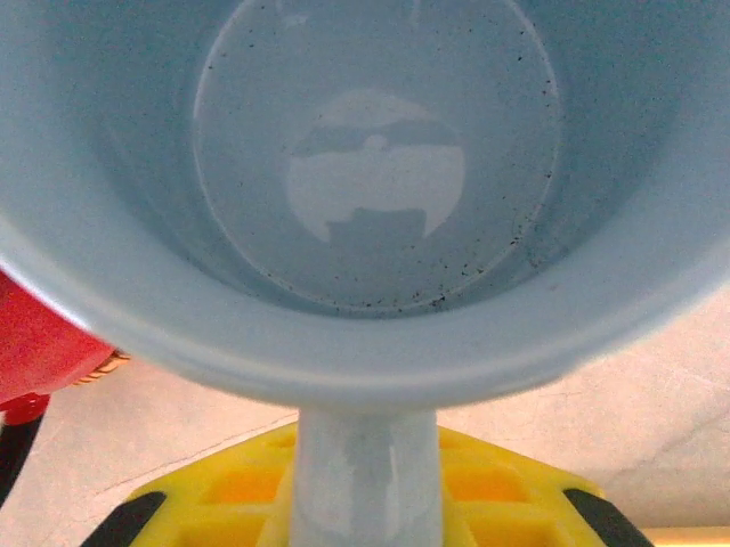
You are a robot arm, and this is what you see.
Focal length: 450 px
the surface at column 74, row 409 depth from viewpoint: 15.9 cm
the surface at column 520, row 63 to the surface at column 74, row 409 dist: 17.8 cm
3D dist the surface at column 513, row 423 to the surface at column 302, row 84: 11.7 cm
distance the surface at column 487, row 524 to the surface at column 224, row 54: 10.1 cm
